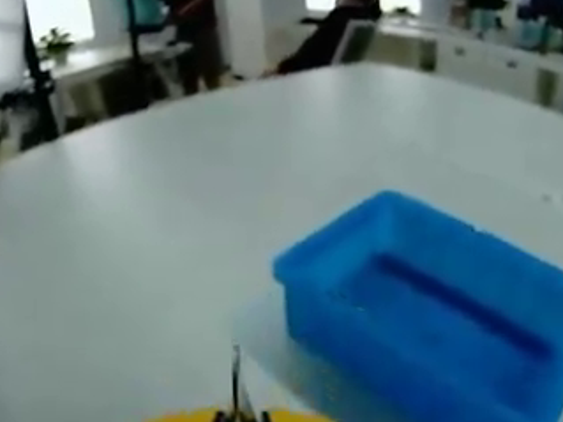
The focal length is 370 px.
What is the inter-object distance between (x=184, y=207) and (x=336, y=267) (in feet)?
0.609

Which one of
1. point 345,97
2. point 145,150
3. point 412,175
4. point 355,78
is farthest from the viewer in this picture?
point 355,78

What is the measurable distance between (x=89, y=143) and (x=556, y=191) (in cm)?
71.0

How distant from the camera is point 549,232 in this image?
12.47 inches

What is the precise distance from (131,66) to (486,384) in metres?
2.049

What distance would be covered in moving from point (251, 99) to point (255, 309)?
1.838 feet

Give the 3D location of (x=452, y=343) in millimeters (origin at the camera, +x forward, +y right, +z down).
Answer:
(213, 112, 83)

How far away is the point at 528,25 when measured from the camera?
12.227 feet

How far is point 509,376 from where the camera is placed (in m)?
0.186

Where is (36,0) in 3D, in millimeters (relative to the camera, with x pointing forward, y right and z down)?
(2883, -2510, -2297)

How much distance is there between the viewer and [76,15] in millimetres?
3272

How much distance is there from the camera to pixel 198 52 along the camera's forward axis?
226.1 cm

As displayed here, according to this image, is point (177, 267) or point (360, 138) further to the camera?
point (360, 138)

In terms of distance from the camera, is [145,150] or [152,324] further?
[145,150]

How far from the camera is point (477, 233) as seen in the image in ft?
0.744

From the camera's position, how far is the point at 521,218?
34.1 centimetres

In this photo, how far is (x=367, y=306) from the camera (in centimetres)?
24.5

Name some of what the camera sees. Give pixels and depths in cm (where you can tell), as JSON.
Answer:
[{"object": "thin tweezers", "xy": [240, 396]}, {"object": "container", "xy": [438, 313], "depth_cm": 23.5}]
